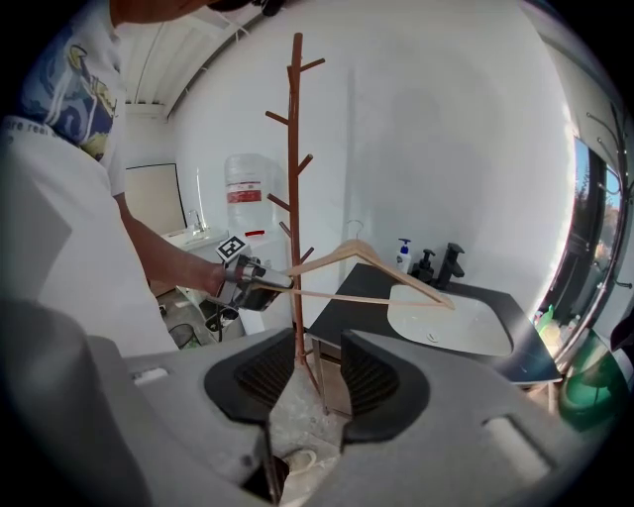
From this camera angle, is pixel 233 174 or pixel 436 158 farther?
pixel 233 174

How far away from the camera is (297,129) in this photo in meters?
0.394

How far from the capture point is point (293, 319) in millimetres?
1161

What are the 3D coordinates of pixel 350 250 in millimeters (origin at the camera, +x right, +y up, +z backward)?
(76, 6, -347)

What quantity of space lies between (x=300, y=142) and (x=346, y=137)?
9.81 inches

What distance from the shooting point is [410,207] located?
56.3 centimetres

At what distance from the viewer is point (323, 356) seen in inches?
14.27

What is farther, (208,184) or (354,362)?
(208,184)

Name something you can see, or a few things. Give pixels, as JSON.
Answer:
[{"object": "hanger", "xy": [368, 258]}]

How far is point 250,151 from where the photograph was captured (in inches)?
33.26

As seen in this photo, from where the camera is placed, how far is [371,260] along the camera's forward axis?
13.13 inches

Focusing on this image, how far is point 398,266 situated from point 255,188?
769mm

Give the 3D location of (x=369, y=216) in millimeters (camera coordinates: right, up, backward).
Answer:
(241, 168, -661)

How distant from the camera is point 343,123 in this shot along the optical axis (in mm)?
558

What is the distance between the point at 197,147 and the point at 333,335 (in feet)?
6.759

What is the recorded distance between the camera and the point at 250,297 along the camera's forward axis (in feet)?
1.063

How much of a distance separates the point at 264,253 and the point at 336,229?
1.337 feet

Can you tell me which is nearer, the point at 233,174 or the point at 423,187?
the point at 423,187
